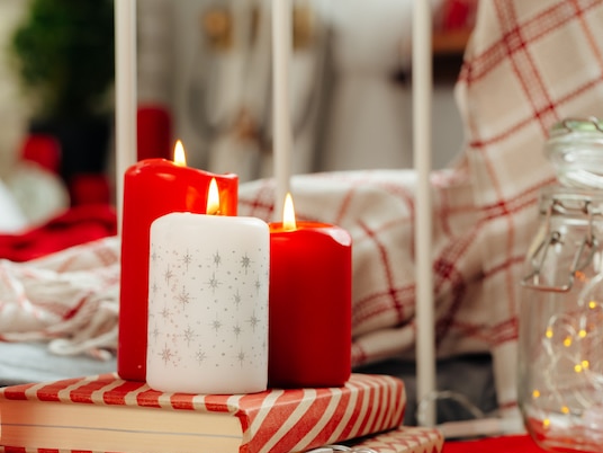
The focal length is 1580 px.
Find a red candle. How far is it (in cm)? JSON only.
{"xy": [137, 221], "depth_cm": 90.4}
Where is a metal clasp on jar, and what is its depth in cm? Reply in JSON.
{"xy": [557, 240], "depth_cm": 105.7}
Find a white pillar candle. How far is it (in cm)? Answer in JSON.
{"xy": [209, 304], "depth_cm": 84.2}
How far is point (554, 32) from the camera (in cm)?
117.1
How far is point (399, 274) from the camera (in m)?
1.180
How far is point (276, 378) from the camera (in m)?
0.910
